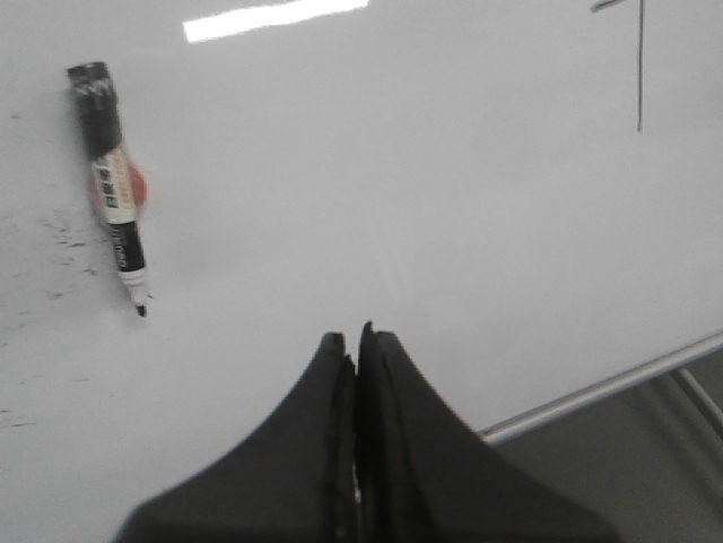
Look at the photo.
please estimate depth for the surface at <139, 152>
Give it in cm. The depth is 31.7 cm.
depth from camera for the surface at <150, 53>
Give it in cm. Looks like 30.3 cm.
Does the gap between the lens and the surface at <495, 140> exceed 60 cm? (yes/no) no
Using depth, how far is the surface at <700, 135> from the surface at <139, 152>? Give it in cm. I get 41.4 cm.
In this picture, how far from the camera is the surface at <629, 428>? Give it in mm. It's about 1199 mm away.
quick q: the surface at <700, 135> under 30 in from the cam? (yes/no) yes
